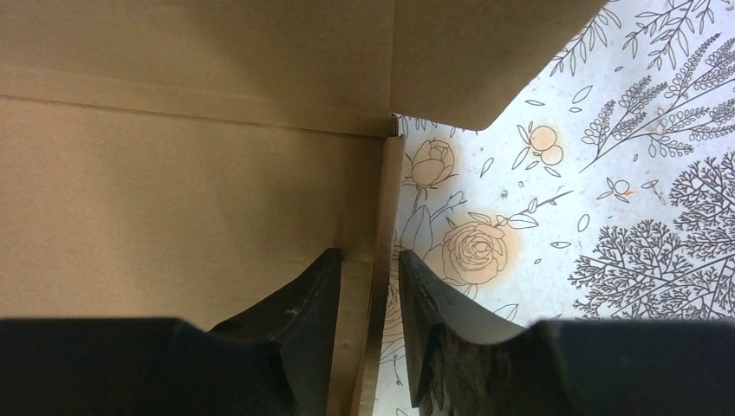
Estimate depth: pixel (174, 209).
I'd say 0.156 metres.
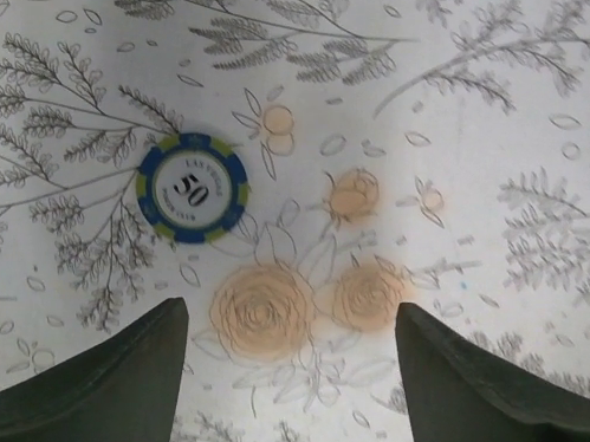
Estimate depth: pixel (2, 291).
I'd say 0.187 metres.
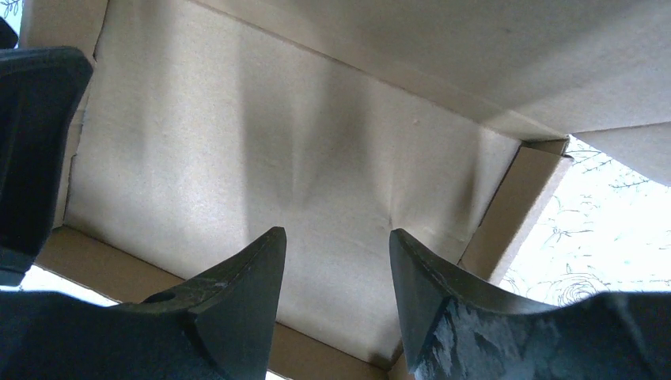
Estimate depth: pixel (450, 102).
I'd say 0.137 metres.
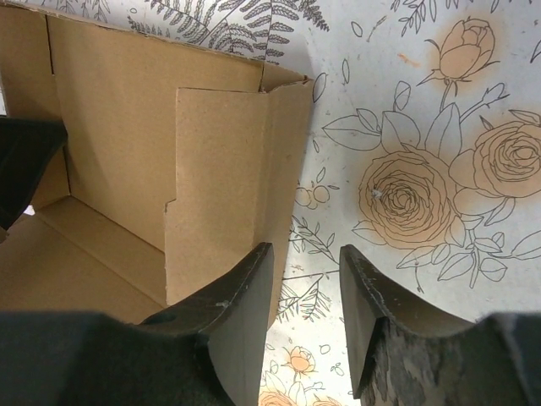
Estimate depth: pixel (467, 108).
I'd say 0.119 metres.
